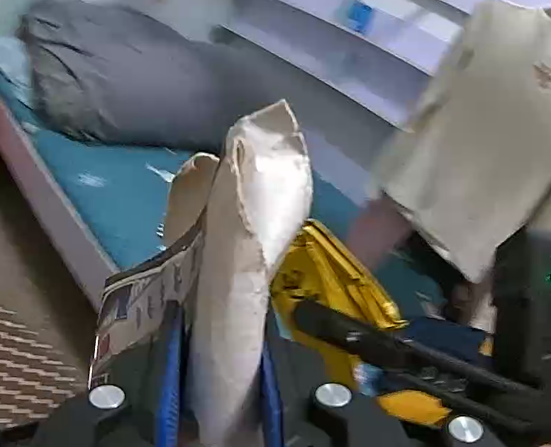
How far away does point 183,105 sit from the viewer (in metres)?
1.366

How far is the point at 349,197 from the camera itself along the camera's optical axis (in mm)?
1880

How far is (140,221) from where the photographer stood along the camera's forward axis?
1.008 metres

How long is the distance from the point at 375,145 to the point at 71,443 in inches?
71.42

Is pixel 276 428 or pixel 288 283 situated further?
pixel 288 283

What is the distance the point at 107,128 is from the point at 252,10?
1.211 meters

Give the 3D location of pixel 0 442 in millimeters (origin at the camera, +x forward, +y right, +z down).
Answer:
(60, -48, 41)

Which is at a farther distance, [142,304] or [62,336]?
[62,336]

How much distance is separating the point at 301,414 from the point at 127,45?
4.773 feet

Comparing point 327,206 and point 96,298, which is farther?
point 327,206

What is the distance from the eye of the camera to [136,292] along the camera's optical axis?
0.146 meters

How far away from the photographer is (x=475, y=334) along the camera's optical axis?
0.873m

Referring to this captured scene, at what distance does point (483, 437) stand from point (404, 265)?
5.016 feet

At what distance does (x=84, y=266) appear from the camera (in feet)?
3.069

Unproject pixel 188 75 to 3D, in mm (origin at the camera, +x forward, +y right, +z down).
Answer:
(1388, -284, -500)

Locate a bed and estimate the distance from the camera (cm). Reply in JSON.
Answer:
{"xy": [98, 183], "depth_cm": 104.7}

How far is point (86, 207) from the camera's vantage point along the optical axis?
95.1 cm

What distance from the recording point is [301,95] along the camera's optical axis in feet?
6.399

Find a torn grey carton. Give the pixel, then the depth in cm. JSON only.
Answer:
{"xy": [247, 239], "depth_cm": 9.4}
